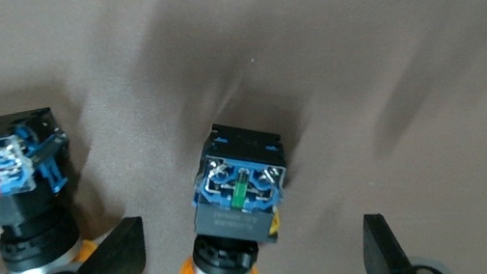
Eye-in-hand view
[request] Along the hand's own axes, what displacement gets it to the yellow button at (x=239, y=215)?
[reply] Left: 6mm / up: 6mm / back: 6mm
